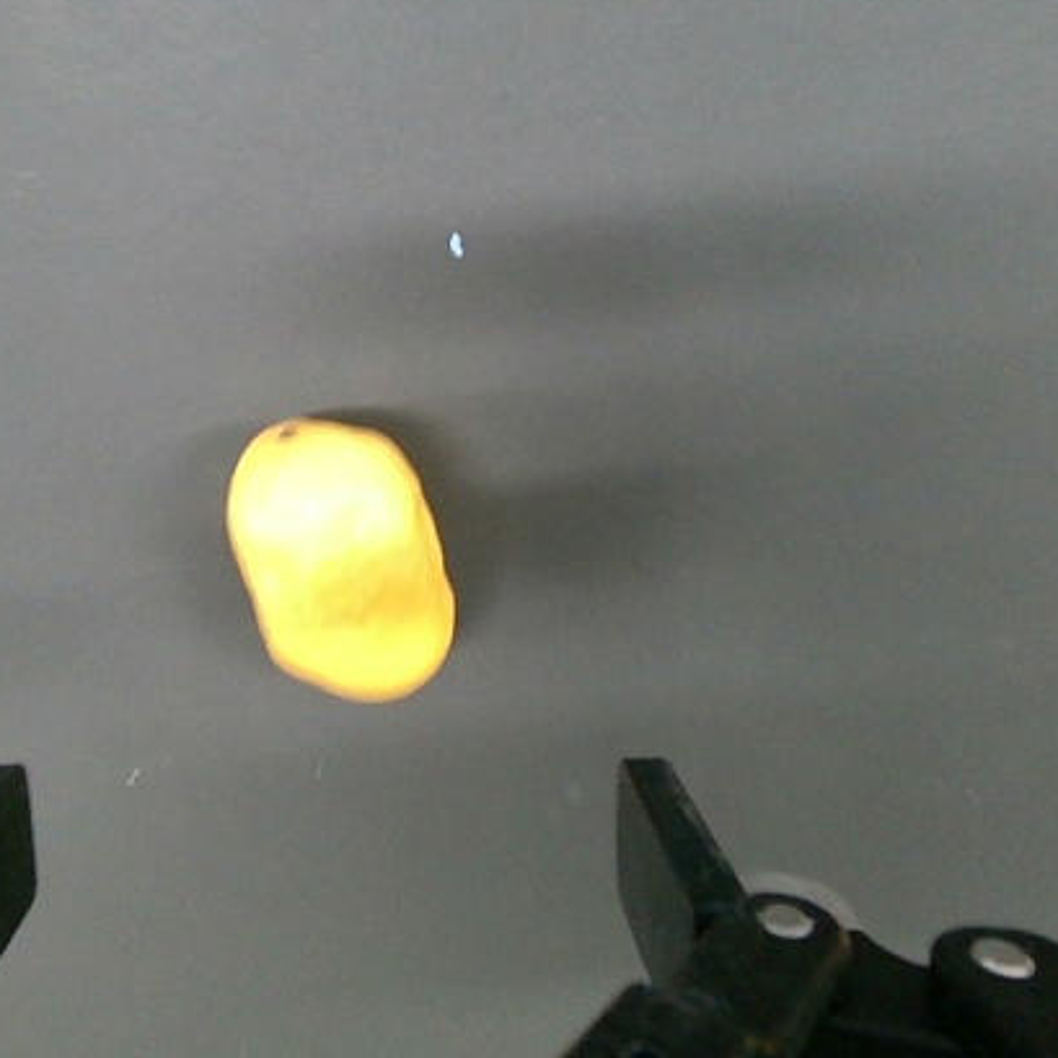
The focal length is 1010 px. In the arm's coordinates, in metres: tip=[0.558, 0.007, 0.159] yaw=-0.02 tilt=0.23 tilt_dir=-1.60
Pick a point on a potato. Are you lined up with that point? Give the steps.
Potato: pixel (340, 557)
Going straight down, the gripper lands at: (352, 550)
Error right in the picture ≈ -0.003 m
Error up in the picture ≈ -0.002 m
Picture right, in the arm's axes = (cos(yaw), sin(yaw)) = (cos(-0.02), sin(-0.02)) = (1.000, -0.020)
Picture up, in the arm's axes = (-sin(yaw), cos(yaw)) = (0.020, 1.000)
Move = error right × picture right + error up × picture up = -0.003 × (1.000, -0.020) + (-0.002) × (0.020, 1.000) = (-0.003, -0.002) m
Goal = tip + move = (0.558, 0.007) + (-0.003, -0.002) = (0.555, 0.005) m
Distance to move = √((-0.003)² + (-0.002)²) = 0.004 m
Lined up (within 0.02 m)? 0.004 < 0.02, so yes
